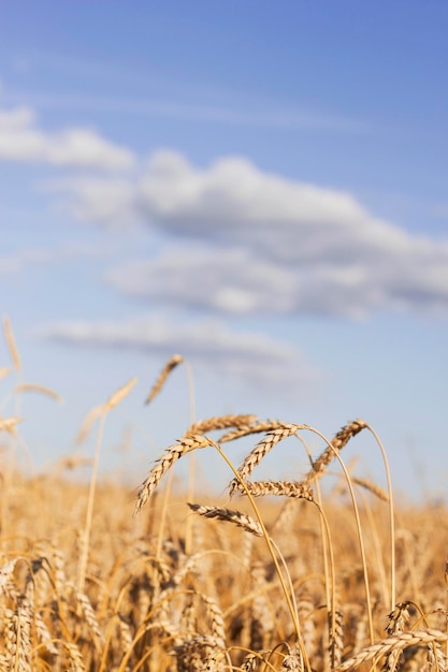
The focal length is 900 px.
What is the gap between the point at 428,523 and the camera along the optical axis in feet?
22.5

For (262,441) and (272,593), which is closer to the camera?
(262,441)

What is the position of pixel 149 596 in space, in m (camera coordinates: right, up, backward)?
(-0.29, -1.01, -3.48)

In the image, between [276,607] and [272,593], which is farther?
[272,593]

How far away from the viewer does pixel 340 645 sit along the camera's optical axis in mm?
2434

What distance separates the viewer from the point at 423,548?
600 cm

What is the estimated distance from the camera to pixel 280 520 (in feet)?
10.5

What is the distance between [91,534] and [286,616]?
1.78m

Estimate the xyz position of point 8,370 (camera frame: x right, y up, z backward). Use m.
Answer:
(-1.03, -0.17, -4.27)

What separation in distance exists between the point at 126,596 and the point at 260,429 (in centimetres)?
172

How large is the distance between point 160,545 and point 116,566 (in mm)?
279

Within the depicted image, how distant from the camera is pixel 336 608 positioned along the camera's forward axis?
2.74 m

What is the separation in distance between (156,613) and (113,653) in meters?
0.47

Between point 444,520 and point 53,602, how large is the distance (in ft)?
17.8

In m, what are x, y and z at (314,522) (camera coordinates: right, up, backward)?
(0.88, -1.81, -8.70)

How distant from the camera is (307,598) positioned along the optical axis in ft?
11.9

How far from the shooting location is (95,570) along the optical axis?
418 cm

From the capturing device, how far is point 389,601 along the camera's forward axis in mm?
3723

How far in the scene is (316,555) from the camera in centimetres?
636

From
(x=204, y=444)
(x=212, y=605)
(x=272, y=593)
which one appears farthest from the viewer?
(x=272, y=593)

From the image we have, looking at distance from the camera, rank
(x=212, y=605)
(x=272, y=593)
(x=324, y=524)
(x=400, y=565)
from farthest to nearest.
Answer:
1. (x=400, y=565)
2. (x=272, y=593)
3. (x=212, y=605)
4. (x=324, y=524)

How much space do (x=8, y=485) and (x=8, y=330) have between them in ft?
2.93
